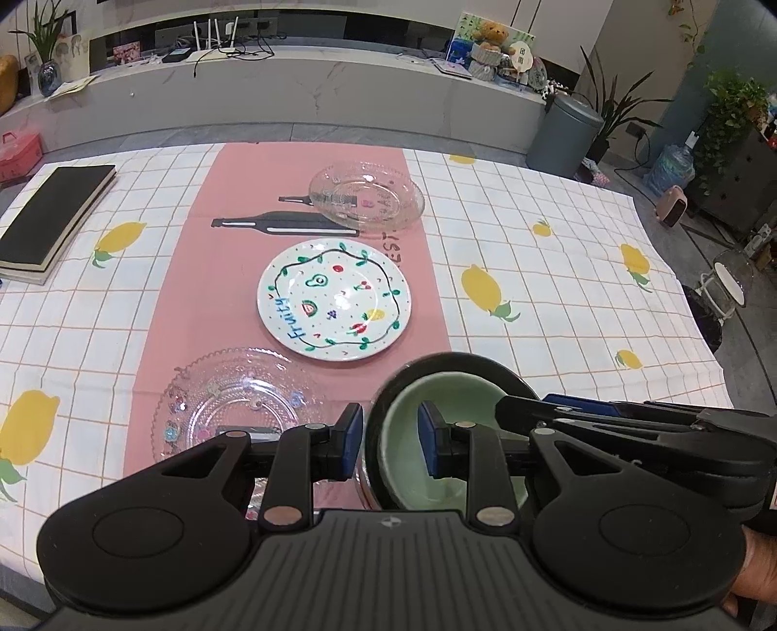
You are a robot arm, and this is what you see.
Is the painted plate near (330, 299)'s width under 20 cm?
yes
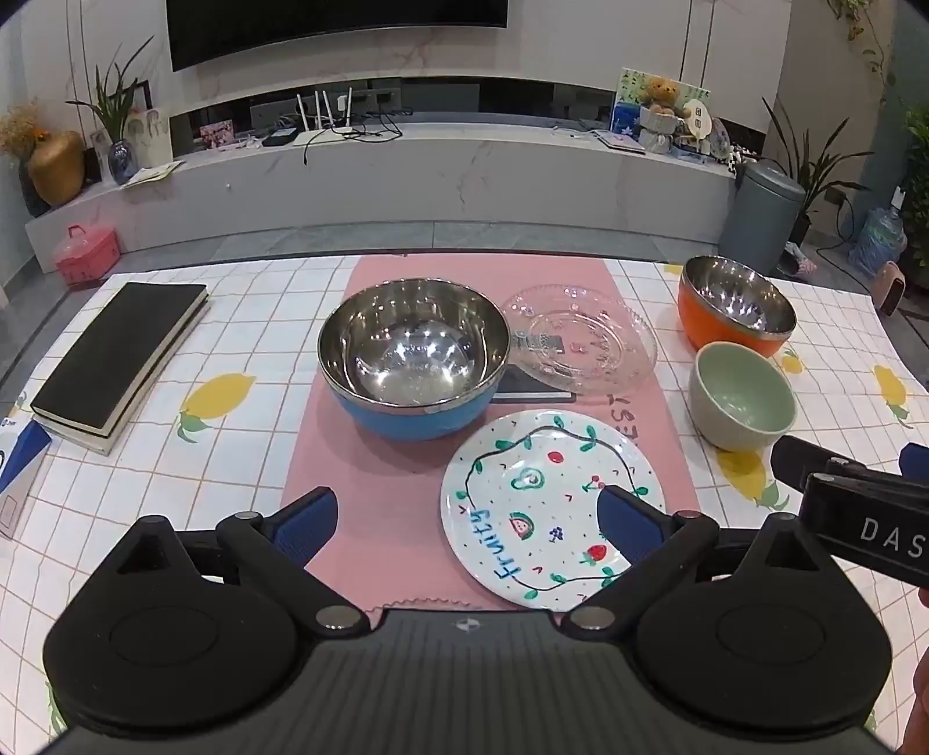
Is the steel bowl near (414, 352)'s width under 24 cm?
yes
